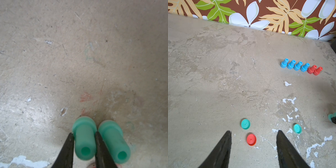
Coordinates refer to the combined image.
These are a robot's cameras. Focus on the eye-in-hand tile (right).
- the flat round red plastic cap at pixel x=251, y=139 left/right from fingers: Left by 1.0 centimetres.
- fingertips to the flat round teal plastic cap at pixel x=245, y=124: 18.7 centimetres.
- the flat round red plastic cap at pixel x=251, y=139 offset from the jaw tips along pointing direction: 10.1 centimetres.
